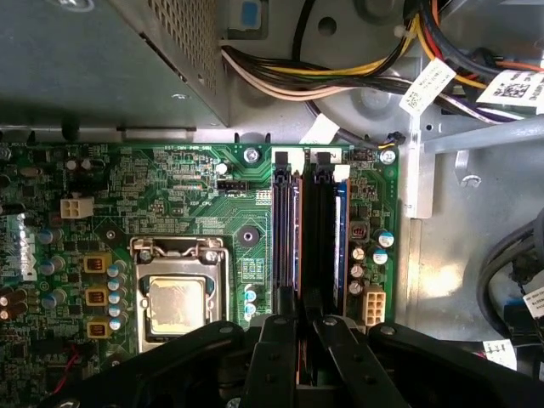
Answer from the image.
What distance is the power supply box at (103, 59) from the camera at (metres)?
0.075
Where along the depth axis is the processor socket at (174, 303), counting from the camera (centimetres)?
18.2
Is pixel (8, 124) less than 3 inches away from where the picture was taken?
no
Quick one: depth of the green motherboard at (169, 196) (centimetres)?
18.1
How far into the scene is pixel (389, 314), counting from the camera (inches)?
7.4
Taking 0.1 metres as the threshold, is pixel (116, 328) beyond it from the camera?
yes
